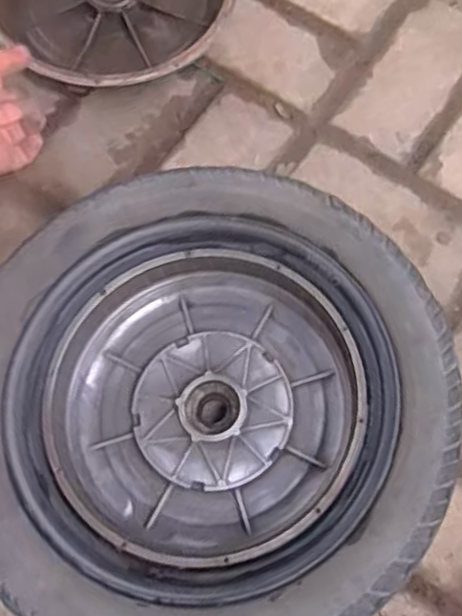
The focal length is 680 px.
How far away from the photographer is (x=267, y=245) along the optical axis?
1.679 feet

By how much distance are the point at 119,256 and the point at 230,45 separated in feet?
0.865

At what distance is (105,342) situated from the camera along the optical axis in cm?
54.7

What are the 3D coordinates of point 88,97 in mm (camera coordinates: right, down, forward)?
(-129, -194, 657)

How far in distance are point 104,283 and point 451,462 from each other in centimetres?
28.1

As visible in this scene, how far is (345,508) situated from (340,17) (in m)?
0.473

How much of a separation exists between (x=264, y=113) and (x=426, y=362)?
0.301m

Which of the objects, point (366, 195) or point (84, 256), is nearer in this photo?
point (84, 256)

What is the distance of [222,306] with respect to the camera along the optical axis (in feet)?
1.825

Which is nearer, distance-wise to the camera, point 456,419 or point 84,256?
point 456,419

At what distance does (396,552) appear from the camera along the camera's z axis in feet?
1.373

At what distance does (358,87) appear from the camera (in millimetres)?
638

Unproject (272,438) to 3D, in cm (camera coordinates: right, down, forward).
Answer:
(3.2, 9.9, 51.1)

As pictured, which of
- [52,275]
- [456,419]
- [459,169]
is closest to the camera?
[456,419]

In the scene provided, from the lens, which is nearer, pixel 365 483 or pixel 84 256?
pixel 365 483

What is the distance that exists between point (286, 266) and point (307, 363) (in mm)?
80

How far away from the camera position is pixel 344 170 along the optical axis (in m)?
0.617

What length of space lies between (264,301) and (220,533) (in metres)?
0.181

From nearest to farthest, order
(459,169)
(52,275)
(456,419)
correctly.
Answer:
(456,419)
(52,275)
(459,169)

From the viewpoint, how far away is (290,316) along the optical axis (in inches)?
21.34

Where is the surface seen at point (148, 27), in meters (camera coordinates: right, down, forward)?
(-0.072, -0.255, 0.640)

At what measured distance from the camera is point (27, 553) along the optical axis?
0.441m

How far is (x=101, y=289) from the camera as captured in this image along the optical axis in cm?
52.0
